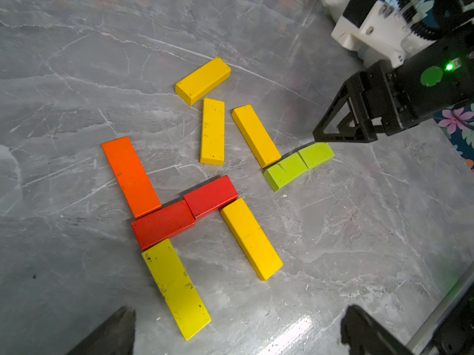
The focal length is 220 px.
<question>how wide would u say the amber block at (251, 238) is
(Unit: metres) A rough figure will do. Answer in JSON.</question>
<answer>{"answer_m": 0.03}</answer>
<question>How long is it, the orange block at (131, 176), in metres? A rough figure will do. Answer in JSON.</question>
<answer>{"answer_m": 0.09}</answer>
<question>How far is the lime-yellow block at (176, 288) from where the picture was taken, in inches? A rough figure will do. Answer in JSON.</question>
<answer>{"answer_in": 8}</answer>
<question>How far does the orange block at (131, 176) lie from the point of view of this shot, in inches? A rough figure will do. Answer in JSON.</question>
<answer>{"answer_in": 9}</answer>
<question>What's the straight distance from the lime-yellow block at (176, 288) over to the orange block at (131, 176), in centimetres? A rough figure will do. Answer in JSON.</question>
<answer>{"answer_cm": 12}</answer>
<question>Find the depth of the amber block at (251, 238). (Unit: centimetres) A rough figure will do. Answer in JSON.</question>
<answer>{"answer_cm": 25}</answer>
